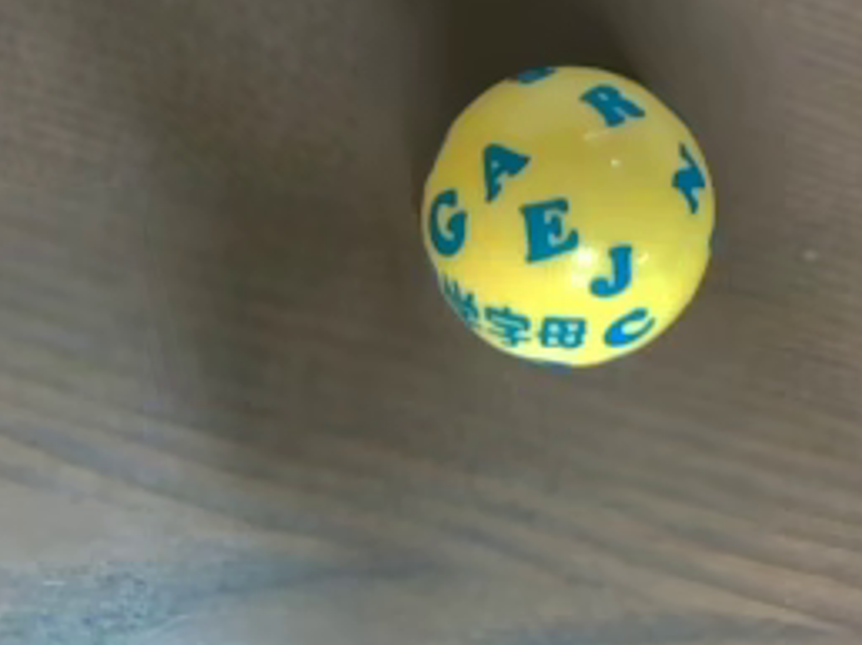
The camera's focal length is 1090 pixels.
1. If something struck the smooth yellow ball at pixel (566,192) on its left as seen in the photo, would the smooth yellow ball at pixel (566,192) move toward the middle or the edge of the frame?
The edge
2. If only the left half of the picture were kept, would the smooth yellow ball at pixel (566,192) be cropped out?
Yes
